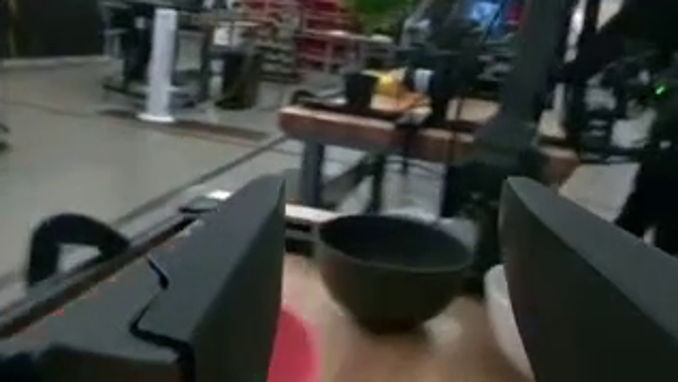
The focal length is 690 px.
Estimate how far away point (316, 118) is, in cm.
191.2
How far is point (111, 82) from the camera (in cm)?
635.2
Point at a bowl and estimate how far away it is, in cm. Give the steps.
Location: (391, 289)
Edges: (320, 274), (465, 274)
Size in pixels = 465 - 320 = 145 px
Real size: about 13.2 cm
Depth = focal length * real size / size in pixels = 690 * 13.2 / 145 = 62.8 cm
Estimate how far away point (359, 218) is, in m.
0.748
